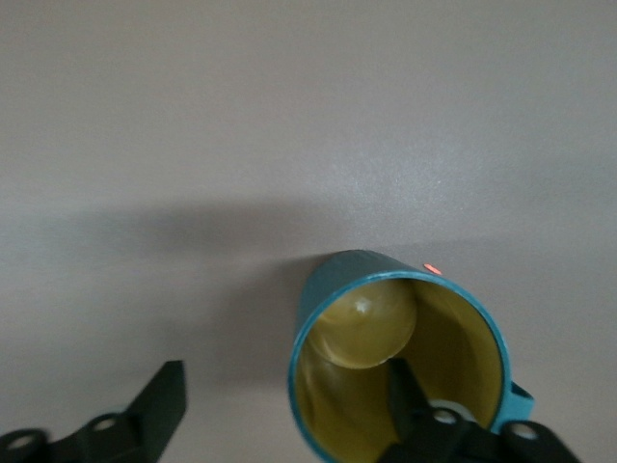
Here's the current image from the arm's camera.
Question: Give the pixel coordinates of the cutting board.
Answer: I can't tell, because I don't see any cutting board.

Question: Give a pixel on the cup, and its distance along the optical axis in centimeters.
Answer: (362,330), 22.9 cm

